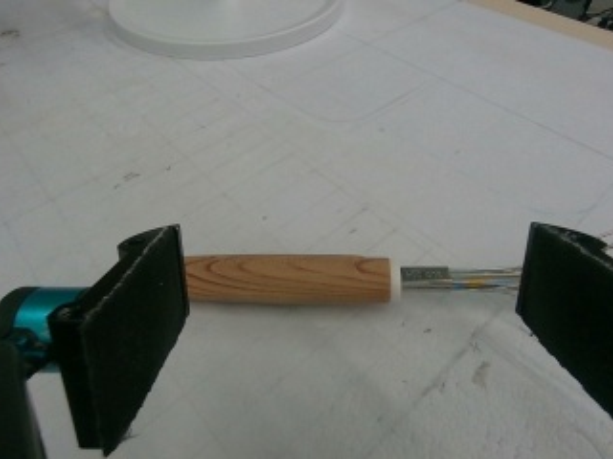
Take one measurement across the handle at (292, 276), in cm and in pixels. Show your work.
Actual size ≈ 1.9 cm
Edge pixels: (292, 255), (292, 303)
Size in pixels = 303 - 255 = 48 px
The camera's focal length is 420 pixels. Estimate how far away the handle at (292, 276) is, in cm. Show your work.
Distance = focal length × actual size / size in pixels = 420 × 1.9 / 48 = 16.6 cm
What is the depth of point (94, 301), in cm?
6.7
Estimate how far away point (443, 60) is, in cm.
30.6
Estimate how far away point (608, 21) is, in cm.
165.5
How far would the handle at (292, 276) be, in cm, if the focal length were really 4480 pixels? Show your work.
Distance = focal length × actual size / size in pixels = 4480 × 1.9 / 48 = 177.3 cm
